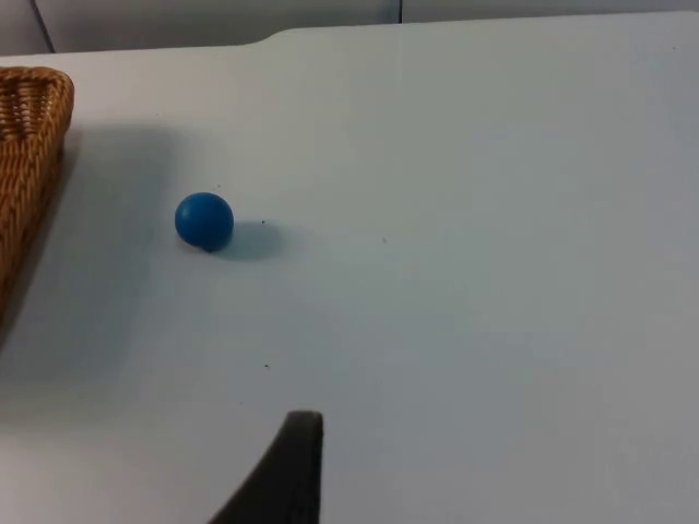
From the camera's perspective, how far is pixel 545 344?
451 mm

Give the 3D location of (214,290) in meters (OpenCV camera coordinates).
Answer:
(-0.099, 0.007, 0.492)

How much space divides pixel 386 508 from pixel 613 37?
1.882 feet

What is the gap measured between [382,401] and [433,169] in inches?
9.31

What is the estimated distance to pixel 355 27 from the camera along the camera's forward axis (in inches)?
29.20

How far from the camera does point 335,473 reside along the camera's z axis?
39.5 centimetres

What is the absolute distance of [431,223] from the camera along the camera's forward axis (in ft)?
1.750

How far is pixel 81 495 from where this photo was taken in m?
0.391

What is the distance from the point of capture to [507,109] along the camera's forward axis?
0.633 m

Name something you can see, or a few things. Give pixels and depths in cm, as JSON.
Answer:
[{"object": "ball", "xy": [204, 222], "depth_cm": 49.0}, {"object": "basket", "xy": [27, 164], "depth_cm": 49.8}]

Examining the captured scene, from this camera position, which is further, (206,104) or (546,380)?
(206,104)

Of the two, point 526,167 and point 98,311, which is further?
point 526,167

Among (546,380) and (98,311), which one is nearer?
(546,380)

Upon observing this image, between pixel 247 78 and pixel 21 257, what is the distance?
29.9cm

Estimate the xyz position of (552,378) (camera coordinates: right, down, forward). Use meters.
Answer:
(0.132, 0.063, 0.433)

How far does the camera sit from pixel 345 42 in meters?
0.723

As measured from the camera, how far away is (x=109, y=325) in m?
0.474

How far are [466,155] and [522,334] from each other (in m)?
0.199
